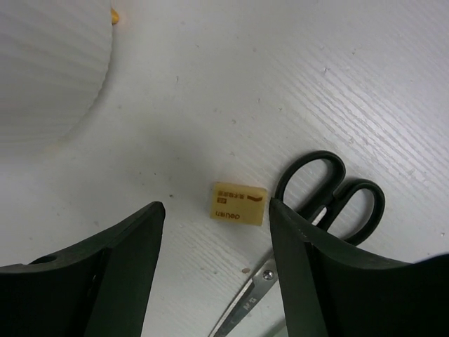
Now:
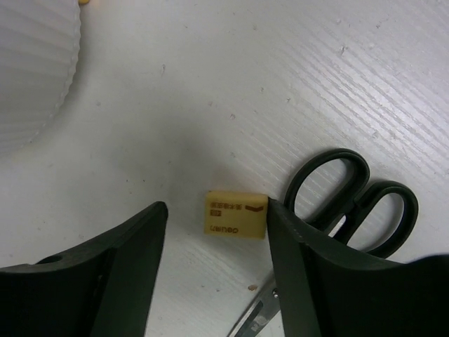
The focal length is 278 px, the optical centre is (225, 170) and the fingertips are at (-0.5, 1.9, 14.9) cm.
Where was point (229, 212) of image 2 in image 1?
[233, 200]
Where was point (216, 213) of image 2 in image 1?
[222, 201]
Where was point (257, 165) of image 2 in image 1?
[253, 163]
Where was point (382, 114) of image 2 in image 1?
[356, 123]
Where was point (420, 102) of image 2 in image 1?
[387, 114]
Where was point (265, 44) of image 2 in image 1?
[262, 63]
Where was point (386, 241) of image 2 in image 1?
[360, 230]
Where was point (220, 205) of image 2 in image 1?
[226, 194]
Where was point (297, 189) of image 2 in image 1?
[285, 183]
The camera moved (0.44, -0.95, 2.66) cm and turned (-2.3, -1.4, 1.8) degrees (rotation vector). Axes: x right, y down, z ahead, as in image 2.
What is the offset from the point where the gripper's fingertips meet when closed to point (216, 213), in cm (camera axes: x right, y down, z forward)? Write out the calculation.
In image 1: (222, 201)
Lens distortion: small
Corrected for the turn = (222, 201) rotated by (2.3, 1.4, -1.8) degrees = (230, 190)
Disparity in y = 190 - 213 = -23 px
Pixels from centre = 190 - 170 = 20 px
Depth = (focal length * move down - pixels from centre * move ahead) / disparity = (278 * (-0.95) - 20 * 2.66) / (-23) = (-264.1 - 53.2) / (-23) = -317.3 / (-23) = 13.8 cm
Right of the camera = (x - centre x) * depth / focal length = (216 - 225) * 13.8 / 278 = -0.4 cm
Down from the camera = (y - centre y) * depth / focal length = (213 - 170) * 13.8 / 278 = 2.1 cm
Offset = (right, down, depth) - fingertips = (-0.4, 2.1, 13.8) - (-0.5, 1.9, 14.9) = (0.1, 0.2, -1.1) cm
Between the fingers? yes
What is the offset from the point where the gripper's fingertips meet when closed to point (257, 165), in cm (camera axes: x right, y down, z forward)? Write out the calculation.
In image 1: (253, 163)
Lens distortion: small
Corrected for the turn = (253, 163) rotated by (2.3, 1.4, -1.8) degrees = (260, 151)
Disparity in y = 151 - 165 = -14 px
Pixels from centre = 151 - 170 = -19 px
Depth = (focal length * move down - pixels from centre * move ahead) / disparity = (278 * (-0.95) - (-19) * 2.66) / (-14) = (-264.1 - (-50.54)) / (-14) = -213.56 / (-14) = 15.3 cm
Right of the camera = (x - centre x) * depth / focal length = (257 - 225) * 15.3 / 278 = 1.8 cm
Down from the camera = (y - centre y) * depth / focal length = (165 - 170) * 15.3 / 278 = -0.3 cm
Offset = (right, down, depth) - fingertips = (1.8, -0.3, 15.3) - (-0.5, 1.9, 14.9) = (2.3, -2.2, 0.4) cm
Between the fingers? no
